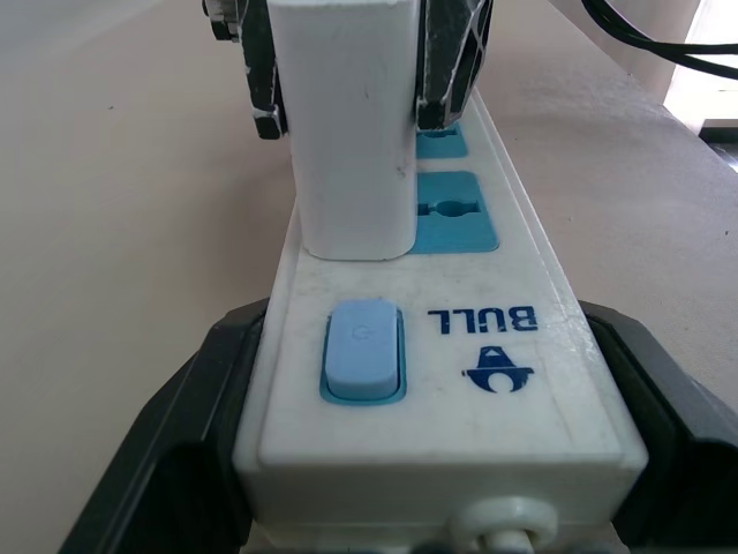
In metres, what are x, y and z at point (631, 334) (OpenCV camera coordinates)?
(0.043, 0.009, 0.074)

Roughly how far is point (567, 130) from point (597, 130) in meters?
0.013

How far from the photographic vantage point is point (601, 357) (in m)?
0.068

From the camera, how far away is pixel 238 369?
70mm

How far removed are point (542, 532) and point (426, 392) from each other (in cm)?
2.5

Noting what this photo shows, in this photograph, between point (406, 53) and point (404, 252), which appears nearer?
point (406, 53)

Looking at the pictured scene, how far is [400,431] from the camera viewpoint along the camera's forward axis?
0.061 metres

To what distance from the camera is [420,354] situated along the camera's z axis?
0.231ft

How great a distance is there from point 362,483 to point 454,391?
0.018m

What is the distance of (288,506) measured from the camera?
0.064 m

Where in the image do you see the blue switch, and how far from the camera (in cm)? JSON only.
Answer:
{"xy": [363, 349], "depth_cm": 6.8}

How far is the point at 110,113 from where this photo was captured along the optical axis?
0.734ft

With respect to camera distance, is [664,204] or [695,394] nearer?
[695,394]

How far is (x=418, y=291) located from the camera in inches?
3.16

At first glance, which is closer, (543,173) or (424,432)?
(424,432)

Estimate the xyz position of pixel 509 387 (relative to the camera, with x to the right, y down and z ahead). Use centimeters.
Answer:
(2.0, 1.6, 6.6)

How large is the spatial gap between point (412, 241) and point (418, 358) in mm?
27

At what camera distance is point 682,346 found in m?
0.112

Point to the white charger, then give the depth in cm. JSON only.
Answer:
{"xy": [352, 139], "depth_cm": 7.3}
